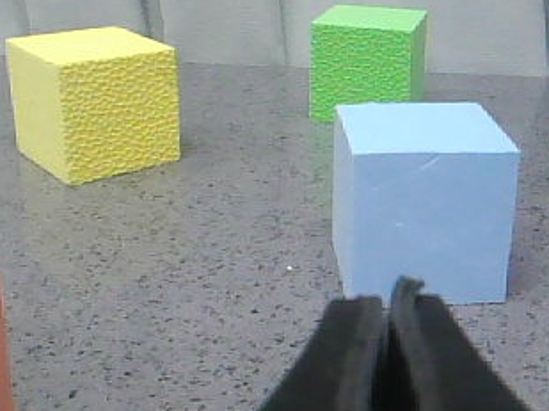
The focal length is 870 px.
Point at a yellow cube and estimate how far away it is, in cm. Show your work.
Position in the image: (95, 100)
Edges: (15, 114), (177, 95)
Span in pixels = √((177 - 15)² + (114 - 95)²) = 163 px
Actual span ≈ 8.3 cm
Distance from the camera = focal length × actual span / span in pixels = 870 × 8.3 / 163 = 44.3 cm
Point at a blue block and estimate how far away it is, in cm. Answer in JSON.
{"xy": [423, 207], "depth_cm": 30.9}
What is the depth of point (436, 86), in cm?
60.9
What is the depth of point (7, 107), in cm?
53.1
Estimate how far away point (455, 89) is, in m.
0.606
